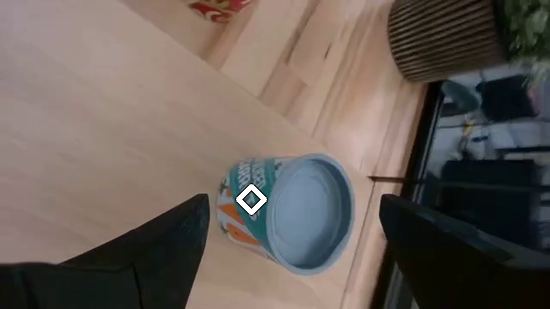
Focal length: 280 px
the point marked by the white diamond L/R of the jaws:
Left.
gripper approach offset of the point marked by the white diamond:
0.03 metres.
